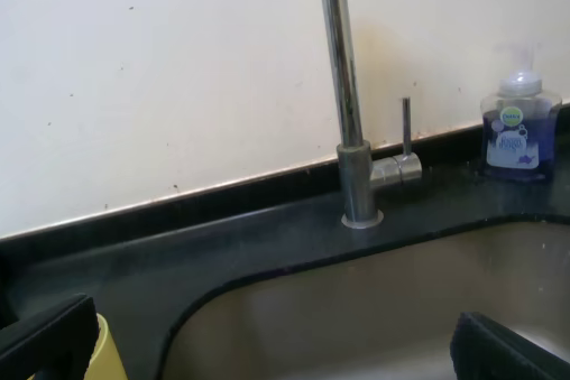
To approach the soap bottle at (521, 110) from its side facing toward the gripper, should you come in from the left or right, in the camera's view?
left
If some code reports x(the faucet) < x(the soap bottle at (521, 110)) for this photo, which way across the image, left or right, does its x-axis run?
right
